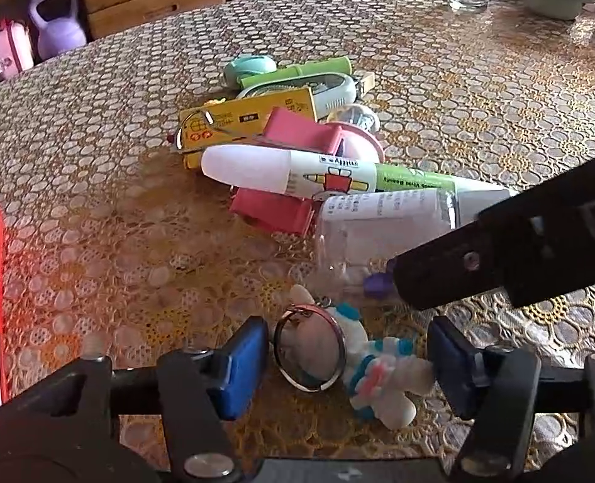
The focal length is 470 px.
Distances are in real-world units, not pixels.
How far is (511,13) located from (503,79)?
20.3 centimetres

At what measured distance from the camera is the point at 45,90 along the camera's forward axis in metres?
0.38

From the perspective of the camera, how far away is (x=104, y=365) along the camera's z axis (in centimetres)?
9.6

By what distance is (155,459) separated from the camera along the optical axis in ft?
0.46

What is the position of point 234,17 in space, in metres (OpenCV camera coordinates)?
(-0.074, -0.244, 0.475)

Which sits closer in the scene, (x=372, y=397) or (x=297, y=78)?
(x=372, y=397)

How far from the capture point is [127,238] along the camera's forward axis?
0.22 m

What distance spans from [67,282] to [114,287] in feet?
0.09

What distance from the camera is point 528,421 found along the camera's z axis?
0.07 m

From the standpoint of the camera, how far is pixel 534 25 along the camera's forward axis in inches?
16.35

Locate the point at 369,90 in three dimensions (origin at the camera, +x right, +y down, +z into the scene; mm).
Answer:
(49, -104, 311)

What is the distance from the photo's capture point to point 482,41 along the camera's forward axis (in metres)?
0.38

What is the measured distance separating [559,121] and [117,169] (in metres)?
0.28

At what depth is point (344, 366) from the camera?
0.14 meters

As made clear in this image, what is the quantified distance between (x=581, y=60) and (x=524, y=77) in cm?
9.1

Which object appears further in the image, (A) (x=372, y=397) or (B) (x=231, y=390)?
(A) (x=372, y=397)

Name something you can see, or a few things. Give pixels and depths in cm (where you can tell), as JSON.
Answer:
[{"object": "pink plastic clip", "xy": [277, 211], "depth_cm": 18.8}, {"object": "metal ring", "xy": [341, 351]}]

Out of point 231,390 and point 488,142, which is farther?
point 488,142
